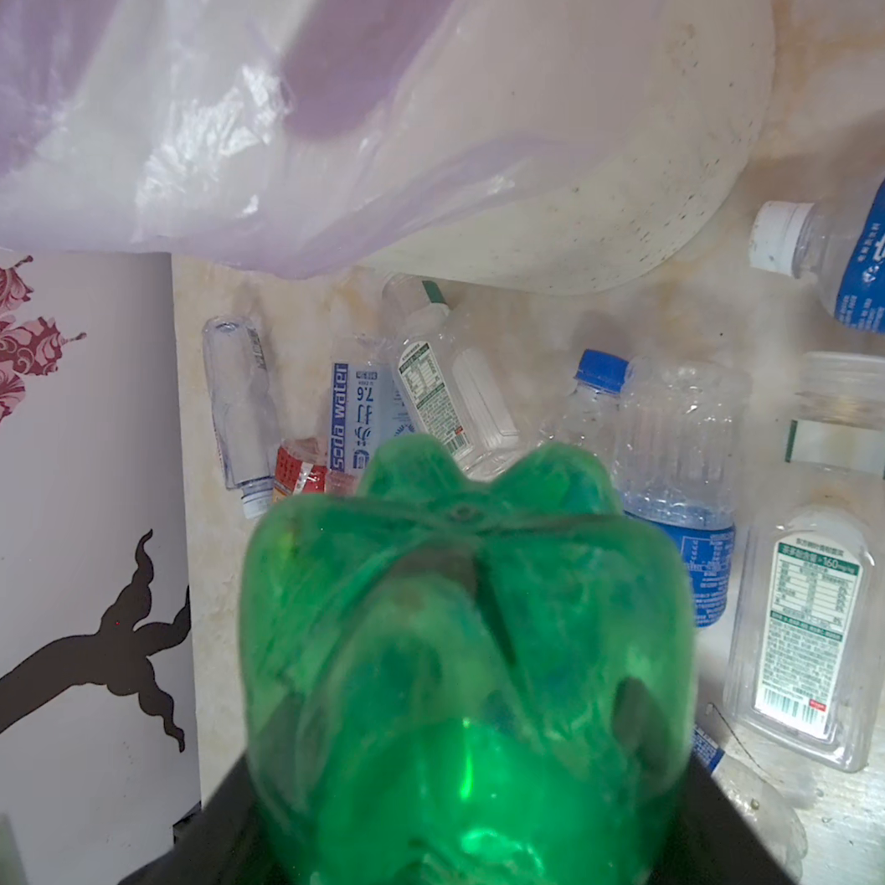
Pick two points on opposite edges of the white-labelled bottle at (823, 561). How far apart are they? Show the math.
Physical size ≈ 16.0 cm
Edges: (794, 748), (857, 355)
Size in the image = √((857 - 794)² + (748 - 355)²) = 398 px
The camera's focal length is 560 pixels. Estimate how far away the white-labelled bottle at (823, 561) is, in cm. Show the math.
Distance from the camera = focal length · physical size / size in the image = 560 · 16.0 / 398 = 22.5 cm
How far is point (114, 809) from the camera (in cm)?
63.4
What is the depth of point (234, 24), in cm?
9.4
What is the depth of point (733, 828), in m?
0.063
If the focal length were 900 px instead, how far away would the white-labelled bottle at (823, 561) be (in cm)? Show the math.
Distance from the camera = focal length · physical size / size in the image = 900 · 16.0 / 398 = 36.2 cm
